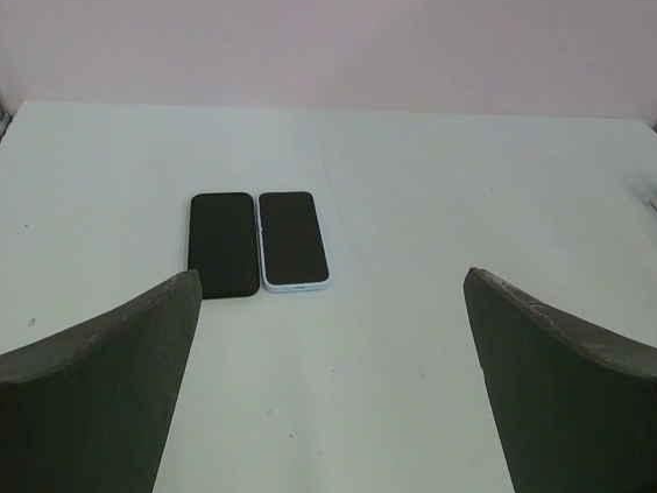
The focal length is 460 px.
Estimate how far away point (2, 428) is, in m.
0.063
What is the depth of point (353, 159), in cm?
67.7
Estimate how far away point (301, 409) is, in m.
0.411
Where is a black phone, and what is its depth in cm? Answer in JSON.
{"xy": [224, 251], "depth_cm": 51.0}
